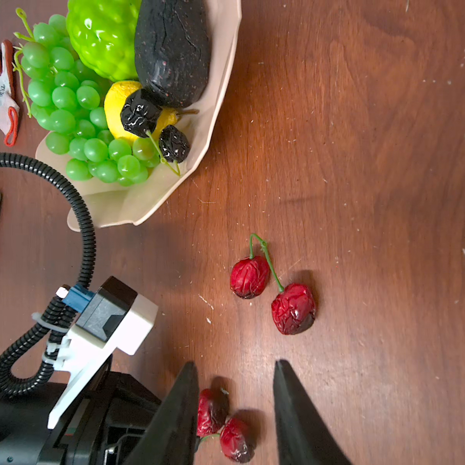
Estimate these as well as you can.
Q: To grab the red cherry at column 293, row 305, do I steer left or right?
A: right
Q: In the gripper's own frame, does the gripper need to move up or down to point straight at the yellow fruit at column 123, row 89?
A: up
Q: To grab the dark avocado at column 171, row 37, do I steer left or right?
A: left
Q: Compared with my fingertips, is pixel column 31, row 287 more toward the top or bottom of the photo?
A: top
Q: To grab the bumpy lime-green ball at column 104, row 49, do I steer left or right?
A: left
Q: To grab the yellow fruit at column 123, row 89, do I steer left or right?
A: left
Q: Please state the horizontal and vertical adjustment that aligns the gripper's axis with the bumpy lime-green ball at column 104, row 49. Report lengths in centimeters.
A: left: 10 centimeters, up: 11 centimeters
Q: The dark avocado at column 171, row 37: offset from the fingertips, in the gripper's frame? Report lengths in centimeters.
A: left: 4 centimeters, up: 12 centimeters, forward: 16 centimeters
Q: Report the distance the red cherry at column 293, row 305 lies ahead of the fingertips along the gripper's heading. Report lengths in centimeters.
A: about 7 centimeters
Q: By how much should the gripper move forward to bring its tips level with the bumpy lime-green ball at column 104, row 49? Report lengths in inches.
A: about 7 inches
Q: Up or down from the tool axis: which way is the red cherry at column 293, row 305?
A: down
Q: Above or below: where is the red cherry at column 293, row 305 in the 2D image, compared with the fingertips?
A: above
